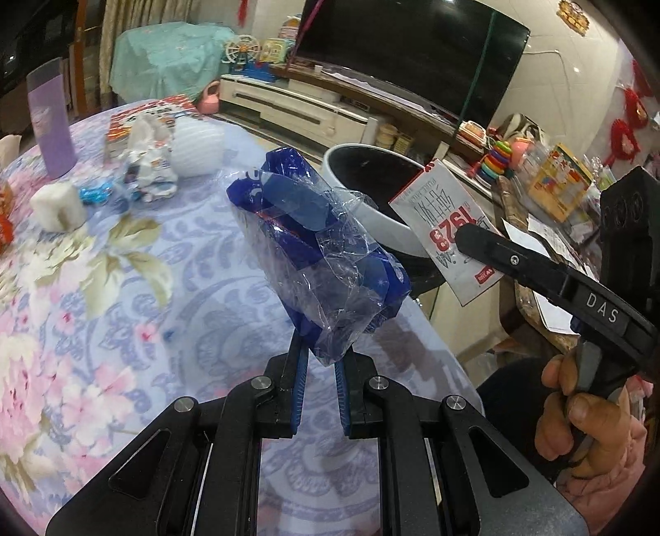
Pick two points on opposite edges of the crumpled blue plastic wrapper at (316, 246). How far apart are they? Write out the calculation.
Real size: about 4.6 cm
Endpoints: (268, 280), (356, 218)
Apparent size = sqrt((356 - 268)^2 + (280 - 218)^2) = 108 px
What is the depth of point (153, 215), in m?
0.20
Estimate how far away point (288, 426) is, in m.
0.07
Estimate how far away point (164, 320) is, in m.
0.15
